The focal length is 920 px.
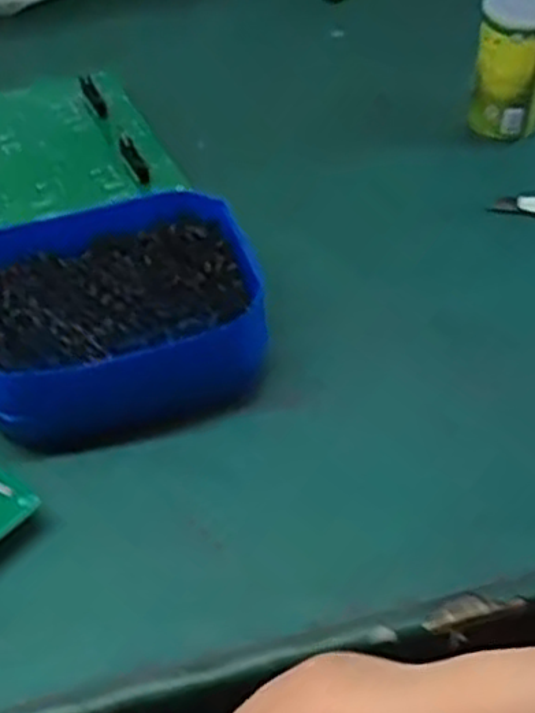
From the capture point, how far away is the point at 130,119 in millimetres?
819

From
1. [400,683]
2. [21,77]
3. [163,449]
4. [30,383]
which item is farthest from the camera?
[21,77]

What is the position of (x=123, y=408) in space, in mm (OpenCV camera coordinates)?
(-91, 34, 585)

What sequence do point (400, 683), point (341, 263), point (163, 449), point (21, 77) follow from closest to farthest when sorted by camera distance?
point (400, 683) < point (163, 449) < point (341, 263) < point (21, 77)

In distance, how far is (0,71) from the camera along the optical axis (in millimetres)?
930

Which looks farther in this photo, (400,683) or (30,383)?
(30,383)

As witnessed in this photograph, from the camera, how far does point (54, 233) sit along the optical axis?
0.67 meters

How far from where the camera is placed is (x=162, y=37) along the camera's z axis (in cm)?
99.9

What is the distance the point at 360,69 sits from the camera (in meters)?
0.90

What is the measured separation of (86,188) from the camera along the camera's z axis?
2.465 ft

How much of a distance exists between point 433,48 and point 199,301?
0.40 m

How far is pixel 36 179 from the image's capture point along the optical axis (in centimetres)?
76.3

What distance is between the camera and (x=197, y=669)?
0.50m

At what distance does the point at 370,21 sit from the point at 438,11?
8.7 centimetres

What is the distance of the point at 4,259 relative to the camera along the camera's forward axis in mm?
652

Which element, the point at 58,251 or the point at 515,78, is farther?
the point at 515,78

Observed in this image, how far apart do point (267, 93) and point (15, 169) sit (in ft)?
0.85

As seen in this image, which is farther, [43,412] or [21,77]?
[21,77]

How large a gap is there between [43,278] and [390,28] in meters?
0.48

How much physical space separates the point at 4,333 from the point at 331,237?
0.28 metres

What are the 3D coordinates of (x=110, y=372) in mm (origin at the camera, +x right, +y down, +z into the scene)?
(-95, 11, 560)

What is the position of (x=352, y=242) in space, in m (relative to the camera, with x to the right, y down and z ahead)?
(0.068, -0.089, 0.745)

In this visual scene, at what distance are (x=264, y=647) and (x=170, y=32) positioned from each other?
714mm
